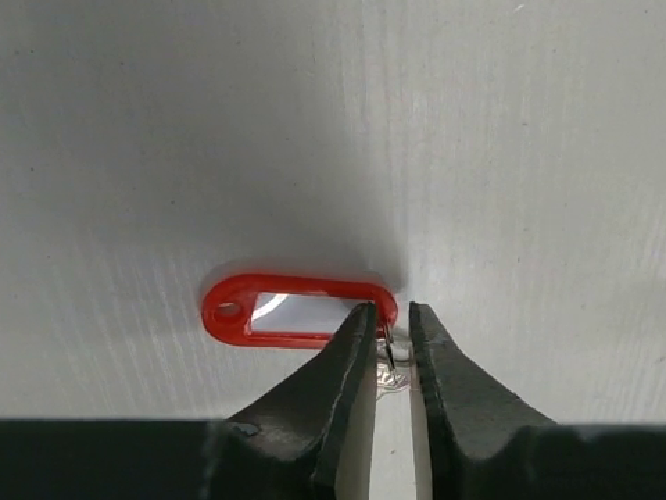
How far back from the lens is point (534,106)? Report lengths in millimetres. about 127 millimetres
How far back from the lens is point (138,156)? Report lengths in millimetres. about 118 millimetres
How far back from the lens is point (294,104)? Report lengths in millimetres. about 117 millimetres
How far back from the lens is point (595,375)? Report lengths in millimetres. about 188 millimetres
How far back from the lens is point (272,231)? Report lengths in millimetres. about 133 millimetres
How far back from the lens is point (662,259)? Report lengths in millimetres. about 163 millimetres
